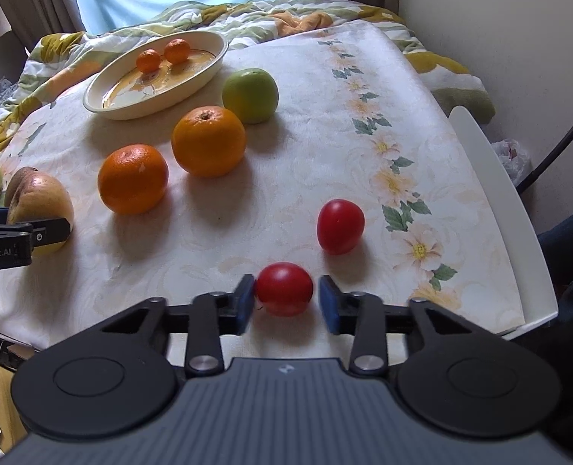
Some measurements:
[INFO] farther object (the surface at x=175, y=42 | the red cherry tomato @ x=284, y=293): surface at x=175, y=42
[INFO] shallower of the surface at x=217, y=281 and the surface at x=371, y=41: surface at x=217, y=281
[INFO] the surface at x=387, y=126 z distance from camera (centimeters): 23.2
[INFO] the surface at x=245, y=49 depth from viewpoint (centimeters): 33.0
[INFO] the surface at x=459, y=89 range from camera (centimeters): 41.8
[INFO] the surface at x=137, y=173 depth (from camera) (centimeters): 17.4
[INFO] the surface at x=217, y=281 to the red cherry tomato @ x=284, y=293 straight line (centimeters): 6.0
